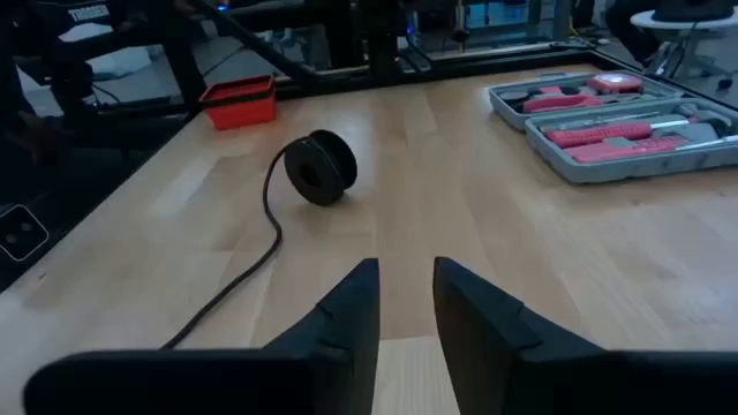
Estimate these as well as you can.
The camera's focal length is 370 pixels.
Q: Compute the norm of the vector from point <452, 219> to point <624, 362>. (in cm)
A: 30.4 cm or so.
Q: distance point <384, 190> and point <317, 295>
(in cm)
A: Straight line: 15.1 cm.
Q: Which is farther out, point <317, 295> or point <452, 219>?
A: Farther: point <452, 219>
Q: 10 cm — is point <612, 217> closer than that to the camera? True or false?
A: false
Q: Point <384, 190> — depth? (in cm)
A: It's 39.3 cm away.
